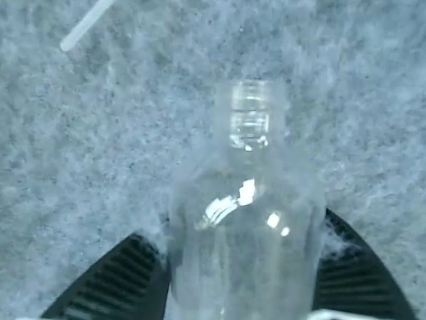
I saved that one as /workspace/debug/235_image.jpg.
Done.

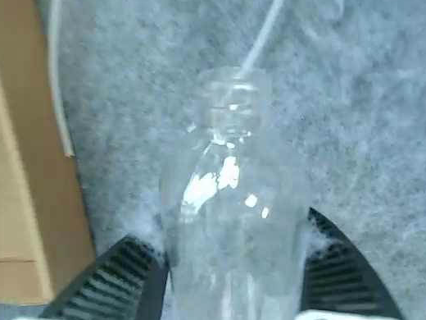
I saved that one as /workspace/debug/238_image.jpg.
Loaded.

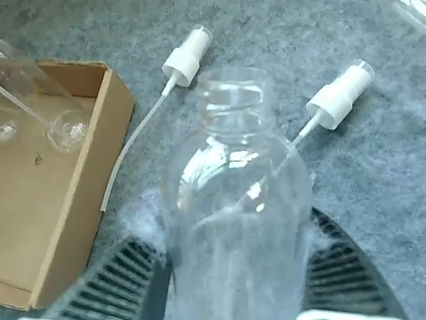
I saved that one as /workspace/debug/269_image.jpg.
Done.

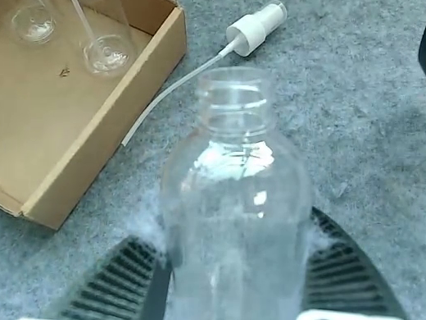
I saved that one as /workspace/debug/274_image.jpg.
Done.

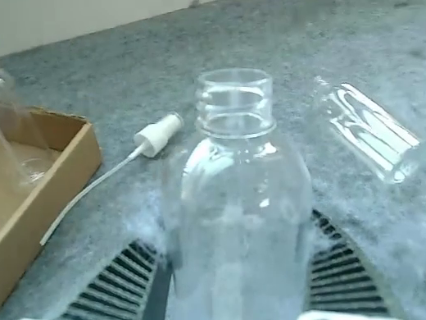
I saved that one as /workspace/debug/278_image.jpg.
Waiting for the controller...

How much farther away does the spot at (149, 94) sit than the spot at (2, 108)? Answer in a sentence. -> The camera's distance to the spot at (149, 94) is greater than its distance to the spot at (2, 108) by 124 mm.
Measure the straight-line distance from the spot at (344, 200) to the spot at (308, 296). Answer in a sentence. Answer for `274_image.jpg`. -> The 3D distance between the spot at (344, 200) and the spot at (308, 296) comes to 141 mm.
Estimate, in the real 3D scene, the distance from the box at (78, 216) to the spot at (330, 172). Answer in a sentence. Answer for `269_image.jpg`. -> Taking depth into account, the box at (78, 216) and the spot at (330, 172) are 156 mm apart.
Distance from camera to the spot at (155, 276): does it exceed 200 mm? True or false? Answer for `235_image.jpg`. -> False
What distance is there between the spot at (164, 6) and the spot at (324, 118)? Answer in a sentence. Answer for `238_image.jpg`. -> The estimated distance from the spot at (324, 118) to the spot at (164, 6) is 84 mm.
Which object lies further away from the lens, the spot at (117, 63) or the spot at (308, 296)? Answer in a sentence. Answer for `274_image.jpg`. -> Out of the spot at (117, 63) and the spot at (308, 296), the one further from the camera is the spot at (117, 63).
